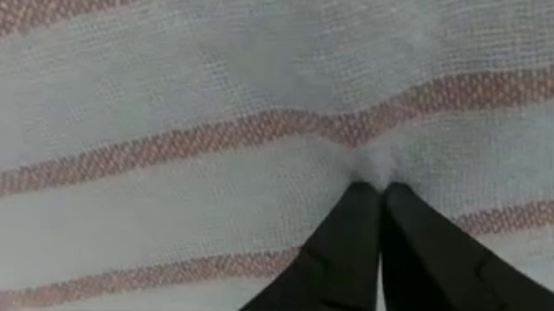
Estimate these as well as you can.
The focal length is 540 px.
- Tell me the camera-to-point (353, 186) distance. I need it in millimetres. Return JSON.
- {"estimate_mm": 101}
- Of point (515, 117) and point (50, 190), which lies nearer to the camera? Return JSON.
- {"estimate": "point (515, 117)"}
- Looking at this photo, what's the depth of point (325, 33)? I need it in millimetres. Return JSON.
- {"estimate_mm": 92}
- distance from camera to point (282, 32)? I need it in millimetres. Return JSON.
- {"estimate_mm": 93}
